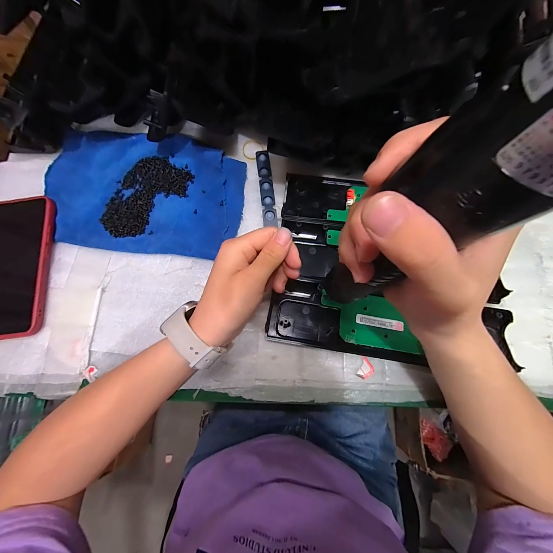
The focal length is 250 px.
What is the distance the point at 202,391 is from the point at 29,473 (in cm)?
14.5

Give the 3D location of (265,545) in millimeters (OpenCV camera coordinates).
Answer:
(-10, 242, 226)

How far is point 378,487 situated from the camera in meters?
0.373

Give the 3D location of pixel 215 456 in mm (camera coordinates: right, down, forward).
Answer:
(-89, 264, 368)

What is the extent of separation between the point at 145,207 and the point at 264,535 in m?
0.368

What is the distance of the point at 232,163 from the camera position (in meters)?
0.318

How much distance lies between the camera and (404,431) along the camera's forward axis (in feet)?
2.845

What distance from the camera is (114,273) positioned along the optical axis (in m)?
0.293

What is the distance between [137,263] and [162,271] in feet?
0.105

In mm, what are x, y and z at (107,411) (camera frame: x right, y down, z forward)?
(-143, 114, 212)

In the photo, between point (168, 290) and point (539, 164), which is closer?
point (539, 164)

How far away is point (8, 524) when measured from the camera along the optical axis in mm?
189

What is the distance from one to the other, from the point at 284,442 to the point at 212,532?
0.154 metres

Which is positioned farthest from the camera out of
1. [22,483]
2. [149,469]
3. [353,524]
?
[149,469]

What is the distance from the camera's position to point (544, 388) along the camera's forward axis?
0.857 ft

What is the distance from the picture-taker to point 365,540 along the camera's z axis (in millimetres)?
228

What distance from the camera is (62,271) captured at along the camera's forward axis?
0.957 ft

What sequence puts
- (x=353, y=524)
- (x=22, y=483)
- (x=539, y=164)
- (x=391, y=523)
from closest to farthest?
(x=539, y=164), (x=22, y=483), (x=353, y=524), (x=391, y=523)

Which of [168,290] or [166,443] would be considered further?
[166,443]

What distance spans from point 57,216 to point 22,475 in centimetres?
26.2

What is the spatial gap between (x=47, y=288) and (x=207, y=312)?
0.218 m

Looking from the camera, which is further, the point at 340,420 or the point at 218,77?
the point at 340,420

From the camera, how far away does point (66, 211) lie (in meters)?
0.304
